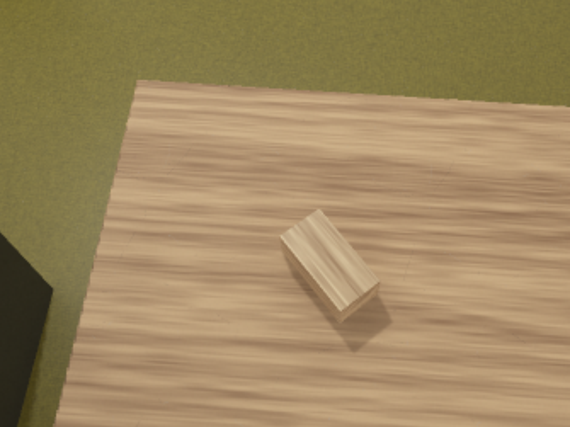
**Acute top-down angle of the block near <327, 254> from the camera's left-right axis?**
about 54 degrees

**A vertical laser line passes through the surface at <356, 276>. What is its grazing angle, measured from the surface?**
about 90 degrees

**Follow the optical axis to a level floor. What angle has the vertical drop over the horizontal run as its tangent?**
about 65 degrees

